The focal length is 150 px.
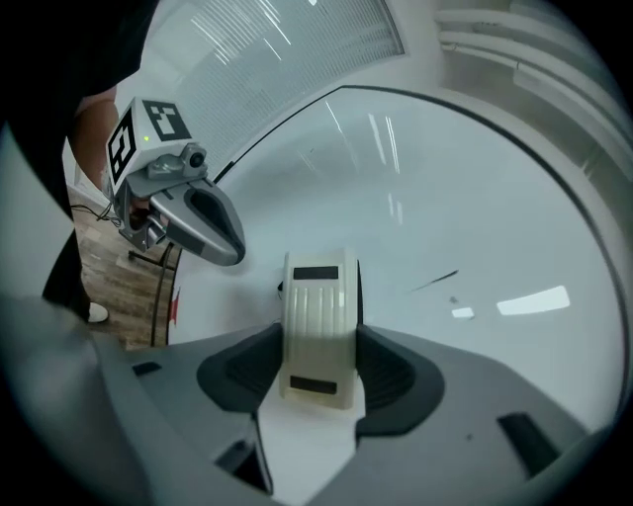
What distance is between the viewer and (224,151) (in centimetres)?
78.7

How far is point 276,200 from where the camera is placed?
0.261 meters

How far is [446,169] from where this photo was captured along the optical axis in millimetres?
125

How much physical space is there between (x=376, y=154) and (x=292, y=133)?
13.15 inches

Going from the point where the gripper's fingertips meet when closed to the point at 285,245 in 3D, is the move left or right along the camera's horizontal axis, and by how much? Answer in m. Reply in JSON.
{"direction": "left", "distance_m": 0.038}

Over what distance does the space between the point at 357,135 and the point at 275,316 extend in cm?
31.6

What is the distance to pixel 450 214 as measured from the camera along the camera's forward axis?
112mm

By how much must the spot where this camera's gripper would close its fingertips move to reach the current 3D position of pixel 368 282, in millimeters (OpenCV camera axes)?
(53, -26, 25)

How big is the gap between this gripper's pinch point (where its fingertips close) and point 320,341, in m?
0.022

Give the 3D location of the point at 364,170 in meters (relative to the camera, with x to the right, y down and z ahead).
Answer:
(0.063, -0.113, 0.184)

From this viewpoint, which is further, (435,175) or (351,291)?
(435,175)

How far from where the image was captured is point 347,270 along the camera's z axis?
9.6cm

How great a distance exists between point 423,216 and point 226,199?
22.8cm

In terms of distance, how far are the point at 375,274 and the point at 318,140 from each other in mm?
305

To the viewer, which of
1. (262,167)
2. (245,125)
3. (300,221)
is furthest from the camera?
(245,125)

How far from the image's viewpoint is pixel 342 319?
87mm

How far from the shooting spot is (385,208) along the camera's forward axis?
15.0 cm

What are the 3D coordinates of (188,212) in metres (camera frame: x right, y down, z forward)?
(-0.119, -0.037, 0.110)

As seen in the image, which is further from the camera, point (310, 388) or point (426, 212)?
point (426, 212)

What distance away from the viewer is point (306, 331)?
0.297 ft

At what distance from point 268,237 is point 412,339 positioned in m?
0.220

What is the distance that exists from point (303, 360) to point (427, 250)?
0.432 feet

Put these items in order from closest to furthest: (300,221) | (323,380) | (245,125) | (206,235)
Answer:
(323,380) < (206,235) < (300,221) < (245,125)

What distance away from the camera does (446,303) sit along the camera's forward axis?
9.3 centimetres

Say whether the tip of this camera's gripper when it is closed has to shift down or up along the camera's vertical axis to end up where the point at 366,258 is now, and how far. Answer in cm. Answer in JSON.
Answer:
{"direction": "up", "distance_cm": 4.8}

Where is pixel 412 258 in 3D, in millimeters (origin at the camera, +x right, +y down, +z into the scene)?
(84, 5, 119)
